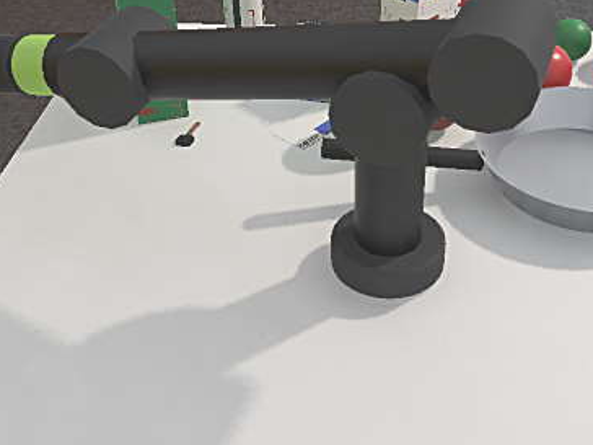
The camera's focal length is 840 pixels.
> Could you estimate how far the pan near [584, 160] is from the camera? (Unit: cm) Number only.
93.5
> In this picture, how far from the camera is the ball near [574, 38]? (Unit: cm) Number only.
107.9
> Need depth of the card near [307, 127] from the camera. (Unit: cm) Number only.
101.5
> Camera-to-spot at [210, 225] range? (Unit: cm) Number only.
87.8
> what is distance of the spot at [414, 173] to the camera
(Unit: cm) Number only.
72.5
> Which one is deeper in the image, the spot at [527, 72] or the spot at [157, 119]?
spot at [157, 119]
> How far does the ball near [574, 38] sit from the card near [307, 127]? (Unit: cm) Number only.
37.6
